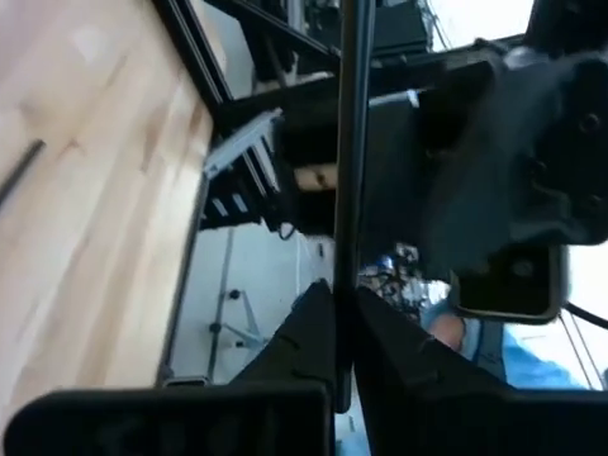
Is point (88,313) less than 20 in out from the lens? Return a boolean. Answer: True
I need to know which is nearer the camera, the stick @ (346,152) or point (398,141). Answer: stick @ (346,152)
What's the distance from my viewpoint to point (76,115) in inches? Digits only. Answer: 13.4
